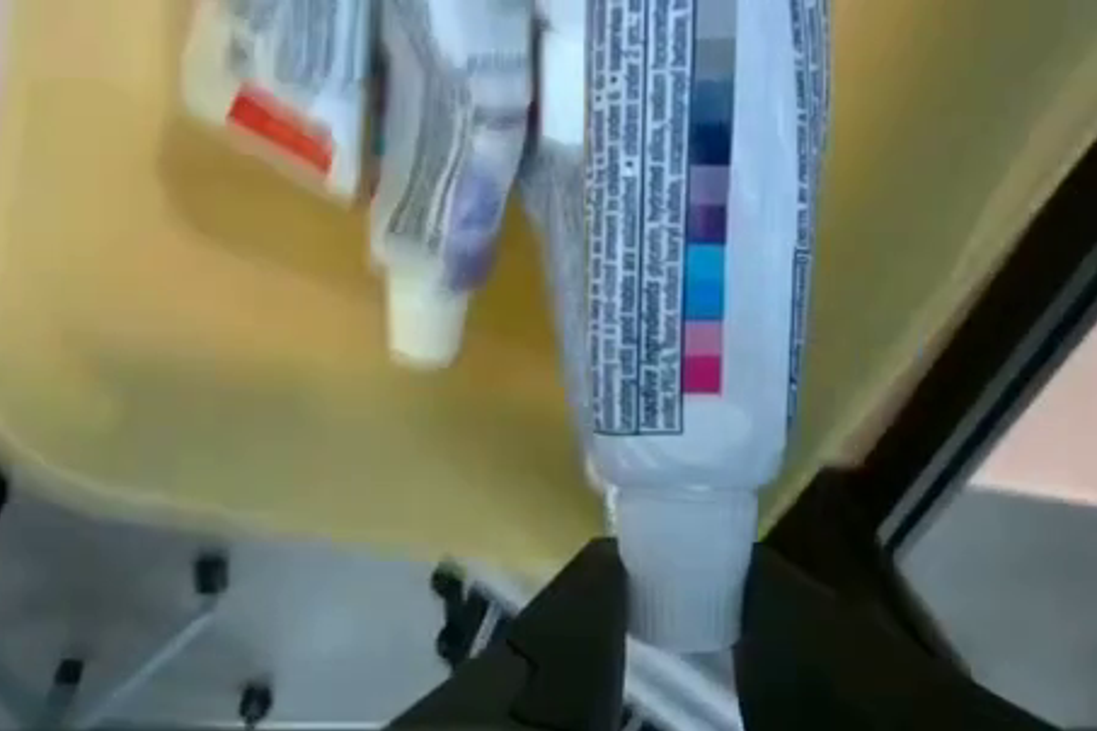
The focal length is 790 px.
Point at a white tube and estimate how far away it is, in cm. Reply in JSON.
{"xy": [708, 71], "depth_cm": 7.6}
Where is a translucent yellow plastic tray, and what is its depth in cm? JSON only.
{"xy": [185, 390], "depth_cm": 11.9}
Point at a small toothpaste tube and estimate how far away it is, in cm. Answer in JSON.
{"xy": [454, 39], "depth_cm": 8.3}
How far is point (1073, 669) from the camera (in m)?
2.133
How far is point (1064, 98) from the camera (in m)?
0.111
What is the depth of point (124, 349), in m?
0.116
